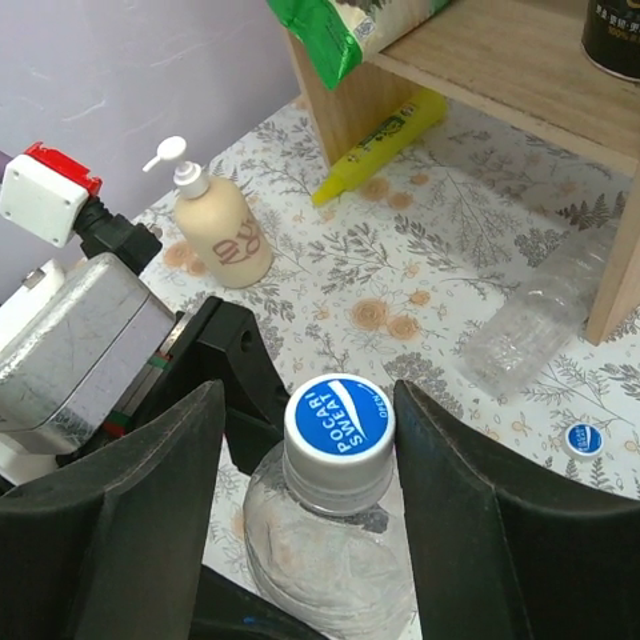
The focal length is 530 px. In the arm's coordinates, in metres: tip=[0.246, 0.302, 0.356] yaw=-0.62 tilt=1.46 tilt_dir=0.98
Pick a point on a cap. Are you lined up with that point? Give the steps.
Cap: at (340, 416)
Where the gripper would land, going straight down: (427, 573)
Error right in the image ≈ 0.012 m, after correcting for the viewing angle (in raw pixels, the point is left of the landing spot)
Error up in the image ≈ -0.011 m, after correcting for the viewing angle (in raw pixels, the point is above the landing spot)
Image right, in the arm's axes = (cos(yaw), sin(yaw)) = (cos(-0.62), sin(-0.62)) = (0.814, -0.581)
Image up, in the arm's axes = (-sin(yaw), cos(yaw)) = (0.581, 0.814)
Move = error right × image right + error up × image up = 0.012 × (0.814, -0.581) + (-0.011) × (0.581, 0.814) = (0.003, -0.016) m
New position = tip + move = (0.246, 0.302) + (0.003, -0.016) = (0.249, 0.286) m
Length of the move = √(0.003² + (-0.016)²) = 0.016 m
Lined up (within 0.02 m)? 0.016 < 0.02, so yes
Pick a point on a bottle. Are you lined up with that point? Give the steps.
Bottle: at (215, 220)
Where the gripper would land, going straight down: (427, 573)
Error right in the image ≈ -0.165 m
Error up in the image ≈ 0.319 m
Image right, in the arm's axes = (cos(yaw), sin(yaw)) = (cos(-0.62), sin(-0.62)) = (0.814, -0.581)
Image up, in the arm's axes = (-sin(yaw), cos(yaw)) = (0.581, 0.814)
Move = error right × image right + error up × image up = -0.165 × (0.814, -0.581) + 0.319 × (0.581, 0.814) = (0.051, 0.356) m
New position = tip + move = (0.246, 0.302) + (0.051, 0.356) = (0.297, 0.658) m
Length of the move = √(0.051² + 0.356²) = 0.360 m
Lined up (within 0.02 m)? 0.360 ≥ 0.02, so no
